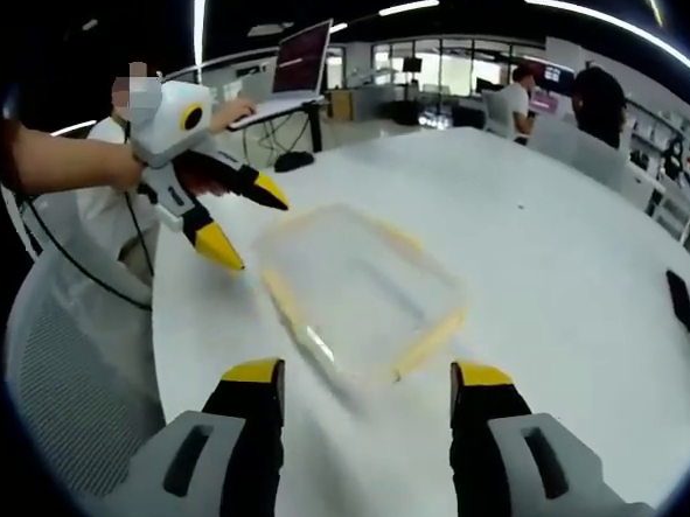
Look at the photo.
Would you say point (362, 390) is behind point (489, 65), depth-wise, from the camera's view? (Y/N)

N

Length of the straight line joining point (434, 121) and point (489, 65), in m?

1.87

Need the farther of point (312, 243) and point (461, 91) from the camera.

point (461, 91)

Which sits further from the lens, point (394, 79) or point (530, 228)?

point (394, 79)

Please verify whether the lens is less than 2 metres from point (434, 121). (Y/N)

N

